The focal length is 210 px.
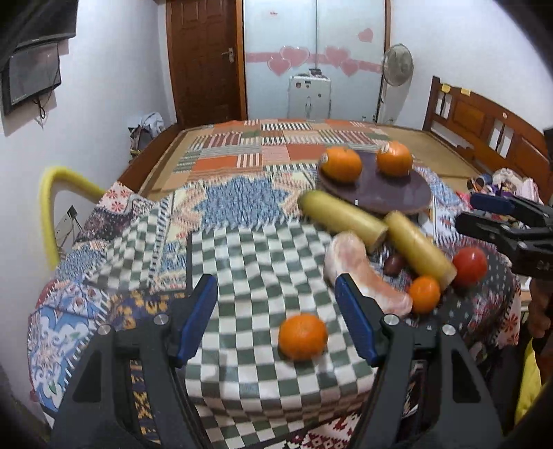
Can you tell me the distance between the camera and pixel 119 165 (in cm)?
127.7

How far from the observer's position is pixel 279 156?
0.826 metres

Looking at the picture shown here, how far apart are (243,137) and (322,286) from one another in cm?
97.1

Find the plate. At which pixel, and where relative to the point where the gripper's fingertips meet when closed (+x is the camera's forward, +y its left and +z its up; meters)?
[375,198], offset (0.153, -0.142, 0.070)

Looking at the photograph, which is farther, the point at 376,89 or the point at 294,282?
the point at 376,89

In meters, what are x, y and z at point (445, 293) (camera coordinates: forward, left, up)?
(0.168, -0.183, -0.077)

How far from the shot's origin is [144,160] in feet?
2.324

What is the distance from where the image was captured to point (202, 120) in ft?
7.906

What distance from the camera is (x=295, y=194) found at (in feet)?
1.011

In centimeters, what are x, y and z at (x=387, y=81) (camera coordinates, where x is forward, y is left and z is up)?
(135.1, -95.1, 122.5)

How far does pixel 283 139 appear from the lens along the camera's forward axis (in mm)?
973

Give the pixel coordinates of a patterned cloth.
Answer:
(242, 276)

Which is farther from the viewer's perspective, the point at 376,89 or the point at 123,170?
the point at 376,89

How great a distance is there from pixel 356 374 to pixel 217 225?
21.7 centimetres

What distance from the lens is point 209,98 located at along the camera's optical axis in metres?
2.219

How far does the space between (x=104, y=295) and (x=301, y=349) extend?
0.227 metres

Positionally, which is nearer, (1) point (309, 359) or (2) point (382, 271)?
(1) point (309, 359)

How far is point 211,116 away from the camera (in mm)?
2384

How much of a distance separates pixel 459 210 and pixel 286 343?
1.217 feet
